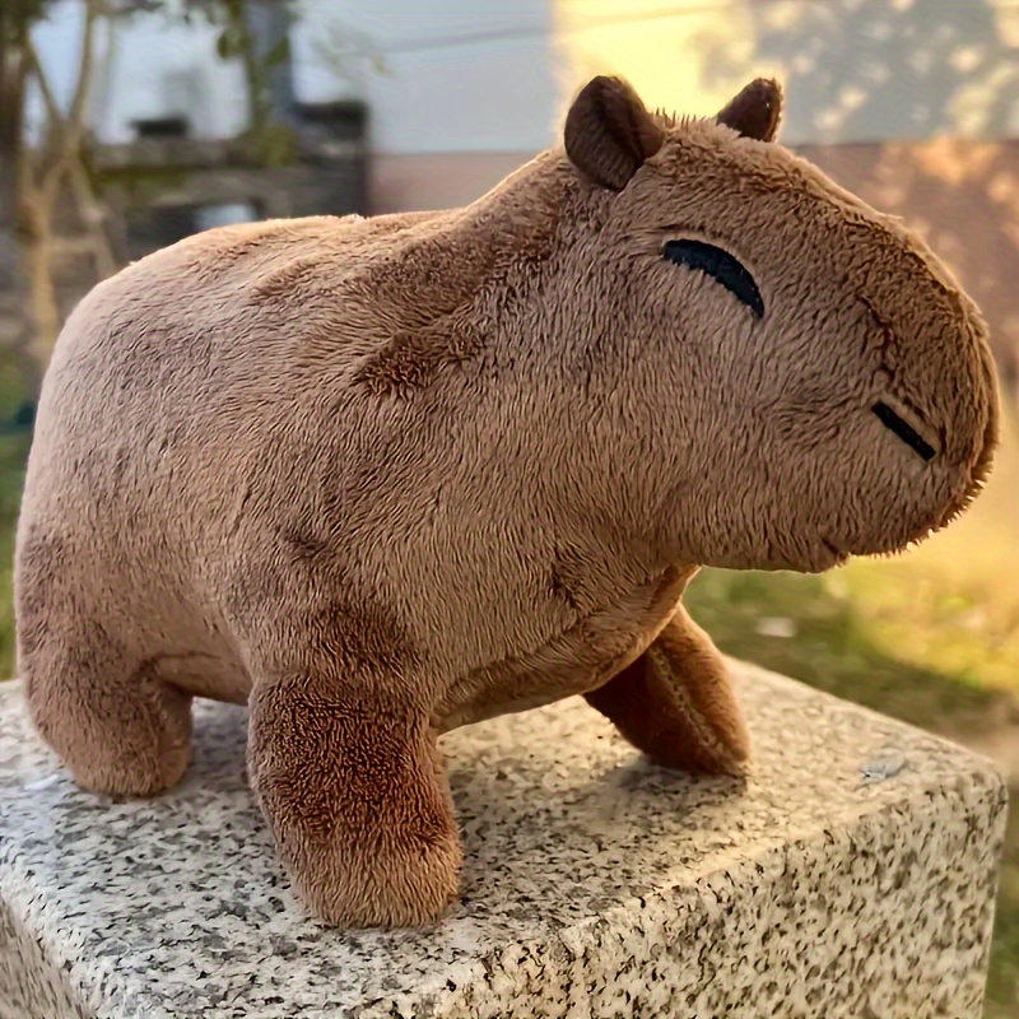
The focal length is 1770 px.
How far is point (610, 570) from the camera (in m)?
0.478
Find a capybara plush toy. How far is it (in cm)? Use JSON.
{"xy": [474, 475], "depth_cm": 46.9}
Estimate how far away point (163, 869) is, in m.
0.515
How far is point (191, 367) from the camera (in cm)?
50.6
